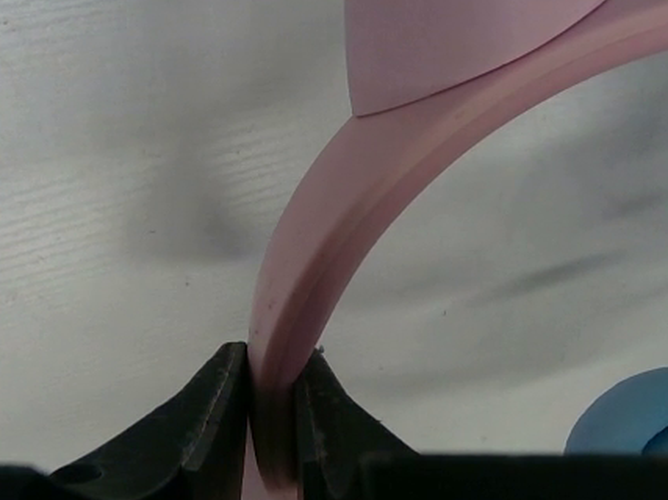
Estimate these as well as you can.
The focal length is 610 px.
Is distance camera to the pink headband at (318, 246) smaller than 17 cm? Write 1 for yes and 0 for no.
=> 1
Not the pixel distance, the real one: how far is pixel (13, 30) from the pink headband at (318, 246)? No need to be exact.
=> 15 cm
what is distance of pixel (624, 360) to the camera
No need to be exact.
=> 33 cm
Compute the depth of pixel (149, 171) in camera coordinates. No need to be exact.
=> 22 cm
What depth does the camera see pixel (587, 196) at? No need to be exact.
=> 28 cm
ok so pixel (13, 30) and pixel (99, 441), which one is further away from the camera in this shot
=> pixel (99, 441)
